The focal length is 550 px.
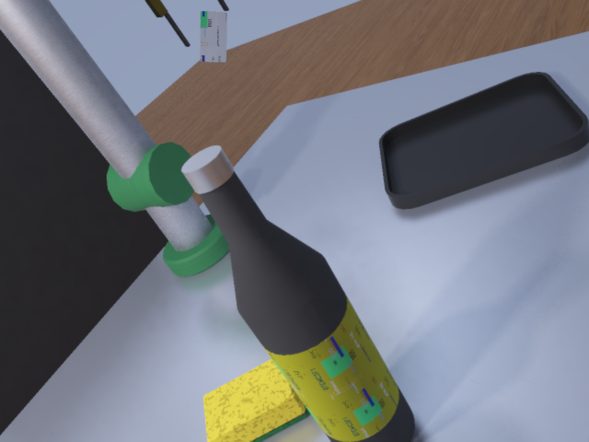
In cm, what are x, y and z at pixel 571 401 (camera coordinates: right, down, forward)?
(21.6, 14.1, 44.0)

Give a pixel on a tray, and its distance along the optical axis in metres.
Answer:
[480,140], 0.790 metres

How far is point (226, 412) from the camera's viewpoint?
54.6 cm

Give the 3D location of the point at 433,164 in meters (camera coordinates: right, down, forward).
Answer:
(0.199, -0.081, 0.797)

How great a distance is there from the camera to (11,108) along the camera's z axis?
4.996ft

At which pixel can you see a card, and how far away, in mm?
(213,36), 978 mm

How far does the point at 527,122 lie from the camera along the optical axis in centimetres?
77.1

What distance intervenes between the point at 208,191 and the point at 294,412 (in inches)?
11.05

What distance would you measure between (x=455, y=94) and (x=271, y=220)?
38.2 cm

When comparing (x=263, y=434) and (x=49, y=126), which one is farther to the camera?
(x=49, y=126)

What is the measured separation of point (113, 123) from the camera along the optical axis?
2.464ft

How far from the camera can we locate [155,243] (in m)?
1.889

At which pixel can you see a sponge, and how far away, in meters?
[252, 406], 0.537 meters

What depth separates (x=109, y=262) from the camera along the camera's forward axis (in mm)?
1746

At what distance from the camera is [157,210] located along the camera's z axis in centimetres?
82.8

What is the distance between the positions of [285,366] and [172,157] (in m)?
0.480

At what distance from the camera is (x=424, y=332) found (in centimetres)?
56.1

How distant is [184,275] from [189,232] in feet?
0.238

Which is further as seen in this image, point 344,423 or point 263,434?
point 263,434

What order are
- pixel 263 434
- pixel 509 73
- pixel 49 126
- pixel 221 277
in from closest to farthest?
1. pixel 263 434
2. pixel 221 277
3. pixel 509 73
4. pixel 49 126

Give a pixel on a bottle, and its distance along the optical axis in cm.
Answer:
[302, 315], 37.9 cm
